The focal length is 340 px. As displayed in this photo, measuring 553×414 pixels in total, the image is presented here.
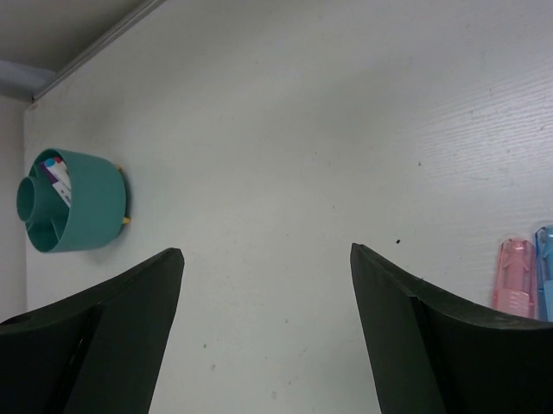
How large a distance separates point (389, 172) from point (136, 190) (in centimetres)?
37.6

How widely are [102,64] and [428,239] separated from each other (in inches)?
23.46

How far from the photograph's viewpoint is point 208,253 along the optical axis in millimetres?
423

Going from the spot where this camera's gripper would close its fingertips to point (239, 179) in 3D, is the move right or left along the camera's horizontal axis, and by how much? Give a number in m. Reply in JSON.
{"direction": "left", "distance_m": 0.040}

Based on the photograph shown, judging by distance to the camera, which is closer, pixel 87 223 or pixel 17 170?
pixel 87 223

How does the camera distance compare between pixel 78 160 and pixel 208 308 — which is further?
pixel 78 160

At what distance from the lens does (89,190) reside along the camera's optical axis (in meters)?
0.448

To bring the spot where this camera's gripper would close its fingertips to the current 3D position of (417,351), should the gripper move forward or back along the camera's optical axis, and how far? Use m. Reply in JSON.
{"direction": "back", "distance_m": 0.070}

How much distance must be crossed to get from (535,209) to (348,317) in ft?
0.571

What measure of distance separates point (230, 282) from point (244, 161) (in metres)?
0.142

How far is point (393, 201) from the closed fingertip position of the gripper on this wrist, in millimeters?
187

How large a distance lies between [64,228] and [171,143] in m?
0.189

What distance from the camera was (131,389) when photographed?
0.321ft

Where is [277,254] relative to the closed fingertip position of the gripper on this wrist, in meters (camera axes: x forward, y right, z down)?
(0.217, 0.005, 0.029)

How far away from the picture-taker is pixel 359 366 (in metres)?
0.311

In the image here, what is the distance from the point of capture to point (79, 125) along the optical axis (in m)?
0.622

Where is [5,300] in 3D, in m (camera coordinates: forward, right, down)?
(0.702, -0.567, 0.190)

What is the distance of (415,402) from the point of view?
0.081 m

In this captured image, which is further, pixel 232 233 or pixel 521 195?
pixel 232 233

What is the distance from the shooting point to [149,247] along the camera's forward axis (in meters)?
0.489

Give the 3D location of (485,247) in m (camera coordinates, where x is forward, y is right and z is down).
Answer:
(0.260, 0.159, 0.030)

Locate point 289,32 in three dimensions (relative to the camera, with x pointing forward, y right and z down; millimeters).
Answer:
(372, 12, -194)

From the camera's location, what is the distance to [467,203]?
26.8 centimetres

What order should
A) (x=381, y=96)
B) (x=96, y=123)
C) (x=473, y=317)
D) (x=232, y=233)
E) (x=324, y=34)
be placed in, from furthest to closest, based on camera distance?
(x=96, y=123), (x=232, y=233), (x=324, y=34), (x=381, y=96), (x=473, y=317)

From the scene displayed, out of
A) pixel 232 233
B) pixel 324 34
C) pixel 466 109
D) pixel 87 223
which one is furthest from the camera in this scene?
pixel 87 223

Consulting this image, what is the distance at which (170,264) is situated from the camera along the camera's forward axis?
132 millimetres

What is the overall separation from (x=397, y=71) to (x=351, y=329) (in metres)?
0.239
